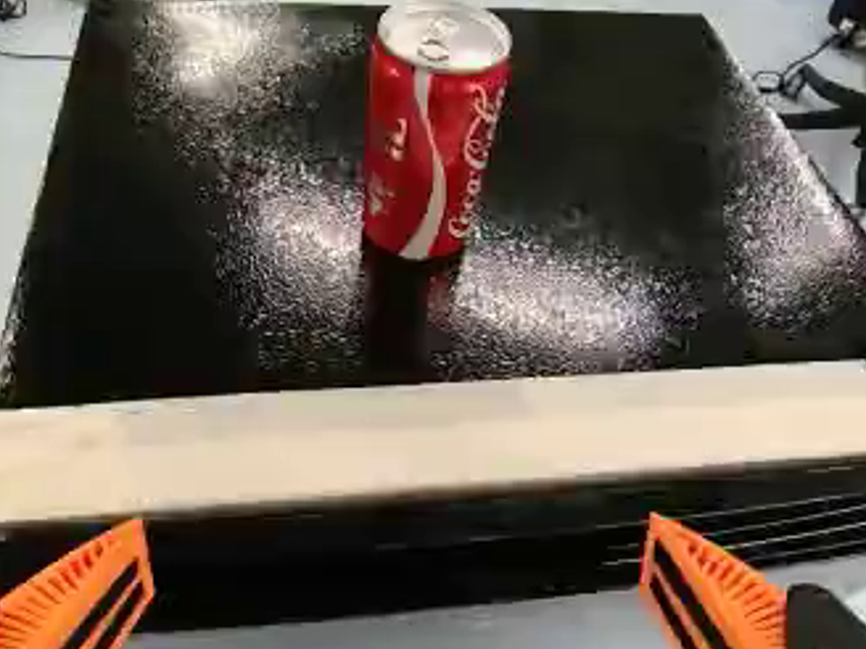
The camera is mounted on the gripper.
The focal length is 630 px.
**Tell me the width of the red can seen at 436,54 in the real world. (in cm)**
Around 5.7 cm.

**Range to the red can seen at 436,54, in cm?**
Around 25.1 cm.

